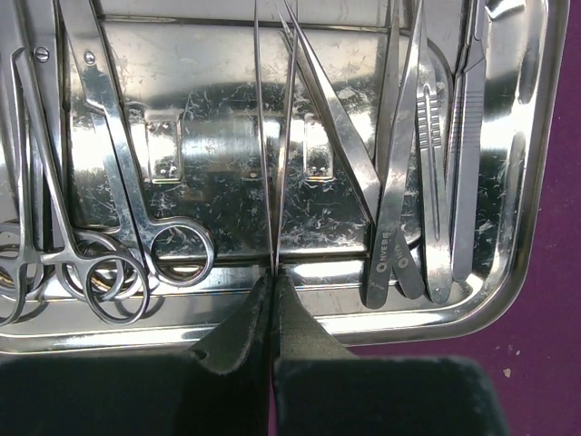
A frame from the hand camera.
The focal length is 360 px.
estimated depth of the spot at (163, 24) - 12.5 cm
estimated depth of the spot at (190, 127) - 13.3 cm
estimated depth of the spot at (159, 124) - 13.1 cm
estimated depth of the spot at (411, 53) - 13.7 cm
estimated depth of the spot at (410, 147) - 14.2 cm
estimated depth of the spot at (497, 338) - 17.2 cm
